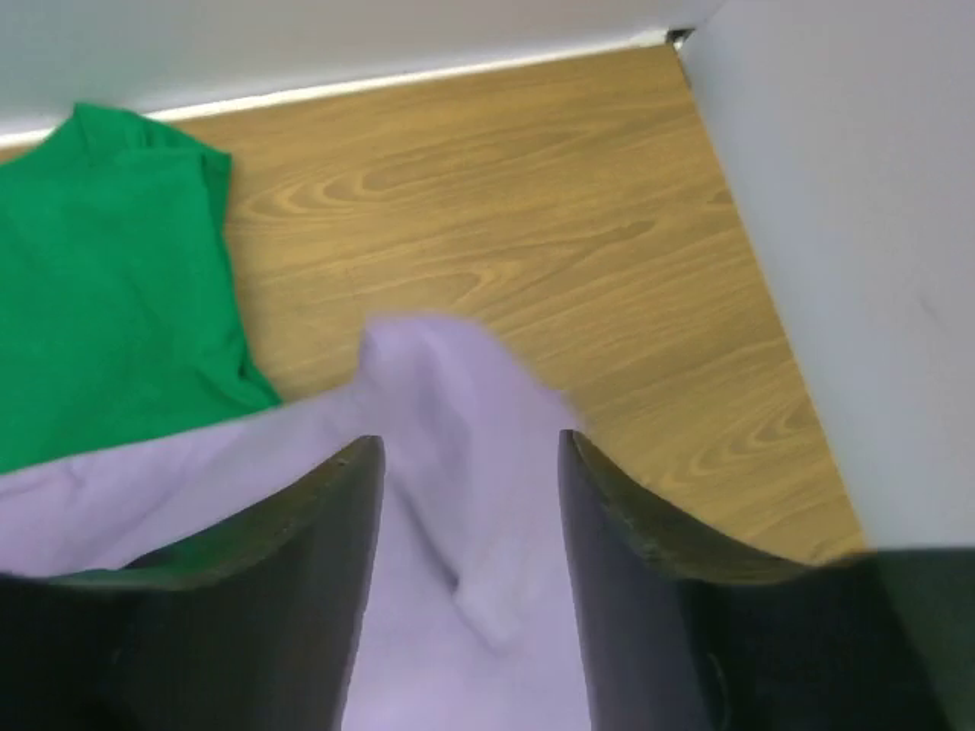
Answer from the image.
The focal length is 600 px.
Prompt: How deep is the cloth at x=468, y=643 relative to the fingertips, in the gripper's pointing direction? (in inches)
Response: 0.7 in

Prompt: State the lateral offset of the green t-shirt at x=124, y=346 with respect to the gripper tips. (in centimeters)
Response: left: 17.2 cm

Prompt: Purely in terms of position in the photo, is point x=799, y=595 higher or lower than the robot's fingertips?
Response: lower

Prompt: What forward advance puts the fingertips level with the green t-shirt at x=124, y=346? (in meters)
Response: 0.114 m

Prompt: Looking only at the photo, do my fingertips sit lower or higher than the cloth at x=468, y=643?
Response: higher

